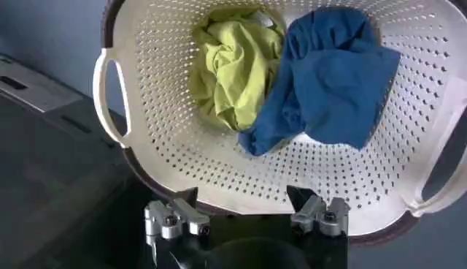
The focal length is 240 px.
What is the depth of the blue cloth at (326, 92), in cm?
31.7
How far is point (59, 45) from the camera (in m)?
0.598
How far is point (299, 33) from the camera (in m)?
0.347
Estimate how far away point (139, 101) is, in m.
0.333
